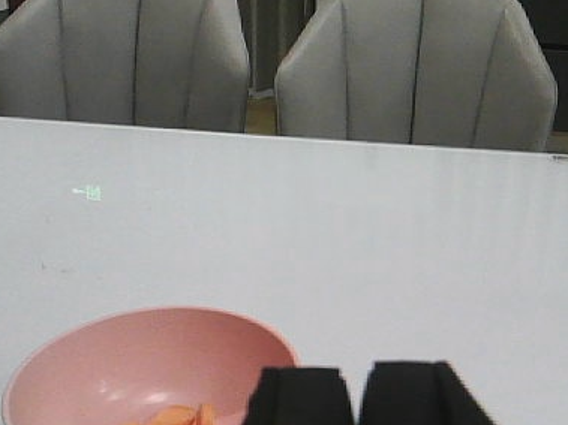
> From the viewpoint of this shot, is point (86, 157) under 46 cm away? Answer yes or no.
no
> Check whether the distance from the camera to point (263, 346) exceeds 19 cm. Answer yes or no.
yes
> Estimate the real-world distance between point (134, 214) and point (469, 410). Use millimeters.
Around 615 mm, point to point.
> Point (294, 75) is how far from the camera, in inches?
49.5 in.
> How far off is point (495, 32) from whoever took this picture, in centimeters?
Depth: 125.9 cm.
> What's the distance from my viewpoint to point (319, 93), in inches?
50.6 in or so.
